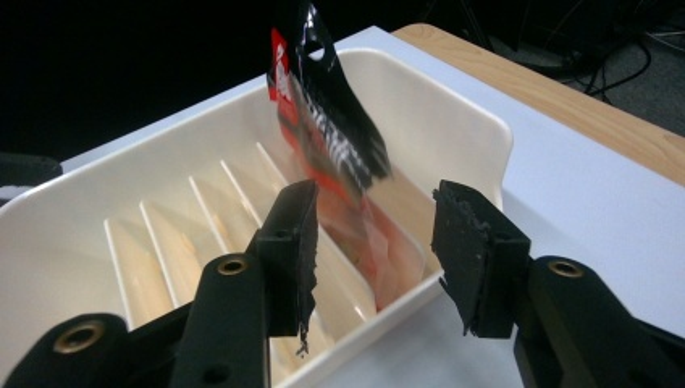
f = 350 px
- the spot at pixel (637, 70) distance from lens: 130 cm
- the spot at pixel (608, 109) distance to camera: 32 cm
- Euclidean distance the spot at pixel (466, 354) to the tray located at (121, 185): 21 cm
